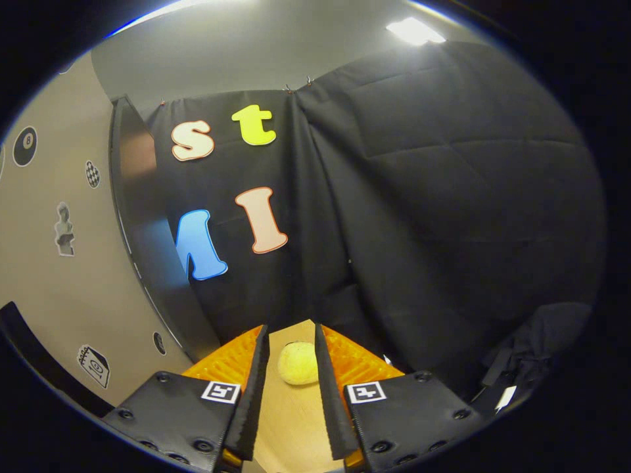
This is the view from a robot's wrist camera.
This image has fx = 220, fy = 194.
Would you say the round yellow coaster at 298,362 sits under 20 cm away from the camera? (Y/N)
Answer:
N
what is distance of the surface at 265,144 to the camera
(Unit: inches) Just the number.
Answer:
35.9
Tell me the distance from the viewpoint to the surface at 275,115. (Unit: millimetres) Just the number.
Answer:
938
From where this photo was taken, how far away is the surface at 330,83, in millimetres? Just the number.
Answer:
809
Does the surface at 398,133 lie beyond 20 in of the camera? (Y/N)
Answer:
Y
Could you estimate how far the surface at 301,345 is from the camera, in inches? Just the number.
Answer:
23.1
